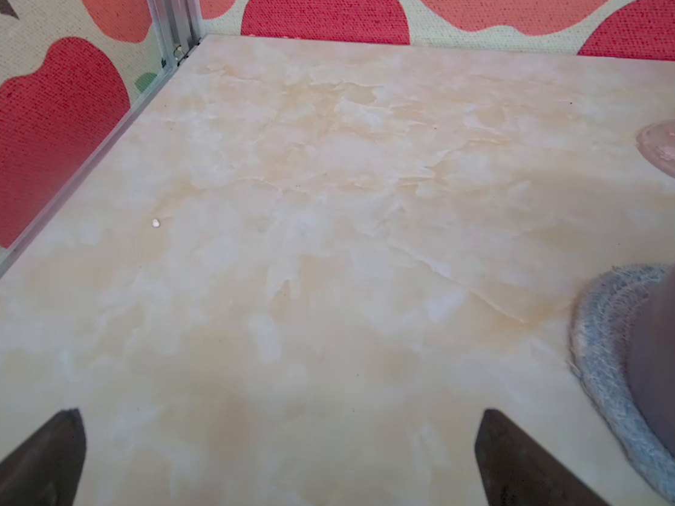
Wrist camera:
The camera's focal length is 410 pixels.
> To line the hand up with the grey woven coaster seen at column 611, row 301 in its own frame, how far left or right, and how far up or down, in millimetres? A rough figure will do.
right by 154, down by 36
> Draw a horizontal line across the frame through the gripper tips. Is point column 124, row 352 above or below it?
above
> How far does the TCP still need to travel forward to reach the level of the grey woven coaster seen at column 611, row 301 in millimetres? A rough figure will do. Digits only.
83
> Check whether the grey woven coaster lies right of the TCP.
yes
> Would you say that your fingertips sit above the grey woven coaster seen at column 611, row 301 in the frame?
no
